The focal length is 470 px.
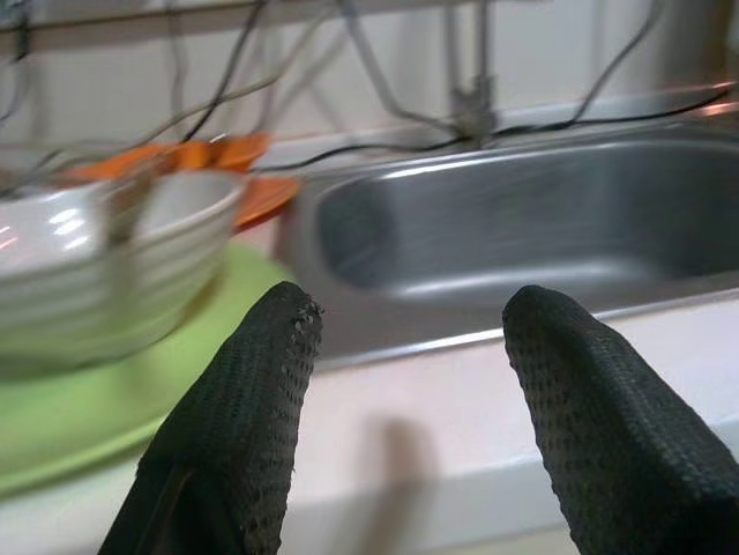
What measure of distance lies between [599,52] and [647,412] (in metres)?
0.727

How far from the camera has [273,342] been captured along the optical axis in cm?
7.8

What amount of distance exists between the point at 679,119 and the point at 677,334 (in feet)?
1.901

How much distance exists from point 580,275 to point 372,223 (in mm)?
296

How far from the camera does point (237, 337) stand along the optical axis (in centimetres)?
8.0

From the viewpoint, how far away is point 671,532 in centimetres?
5.4

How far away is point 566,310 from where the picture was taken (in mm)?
84

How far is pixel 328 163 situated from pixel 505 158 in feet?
0.766

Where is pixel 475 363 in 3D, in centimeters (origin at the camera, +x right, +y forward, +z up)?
(4.7, 20.5, -3.8)

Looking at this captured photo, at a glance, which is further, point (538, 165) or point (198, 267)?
point (538, 165)

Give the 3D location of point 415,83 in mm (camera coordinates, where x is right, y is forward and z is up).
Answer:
(63, 637, 264)

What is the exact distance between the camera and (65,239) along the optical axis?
28.9 cm

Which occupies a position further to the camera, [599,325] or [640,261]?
[640,261]

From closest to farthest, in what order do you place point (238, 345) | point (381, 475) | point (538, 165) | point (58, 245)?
point (238, 345)
point (381, 475)
point (58, 245)
point (538, 165)

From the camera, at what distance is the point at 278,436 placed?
0.231ft

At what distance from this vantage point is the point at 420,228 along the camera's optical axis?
60.4 cm

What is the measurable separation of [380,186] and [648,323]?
39.8 centimetres

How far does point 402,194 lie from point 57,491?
480mm

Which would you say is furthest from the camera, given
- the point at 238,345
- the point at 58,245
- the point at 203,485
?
the point at 58,245

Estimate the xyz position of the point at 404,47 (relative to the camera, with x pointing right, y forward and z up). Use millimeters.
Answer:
(47, 614, 303)

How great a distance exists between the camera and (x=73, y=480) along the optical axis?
168mm

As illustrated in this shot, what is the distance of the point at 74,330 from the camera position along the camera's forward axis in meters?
0.198
